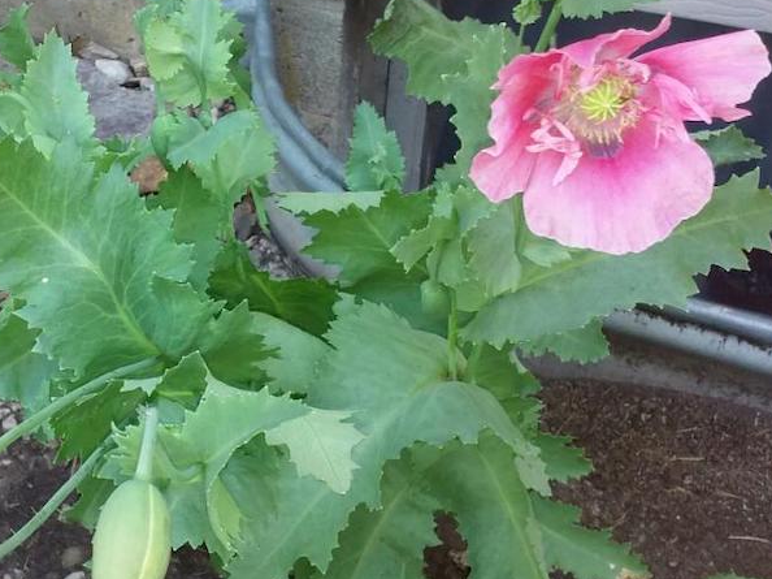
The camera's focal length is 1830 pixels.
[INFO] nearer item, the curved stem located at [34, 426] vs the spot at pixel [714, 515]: The curved stem located at [34, 426]
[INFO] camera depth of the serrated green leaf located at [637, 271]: 0.641 metres
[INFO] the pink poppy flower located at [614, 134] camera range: 0.535 metres
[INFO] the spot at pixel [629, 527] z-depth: 0.848 metres
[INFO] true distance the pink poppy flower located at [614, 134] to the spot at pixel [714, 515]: 0.369 metres
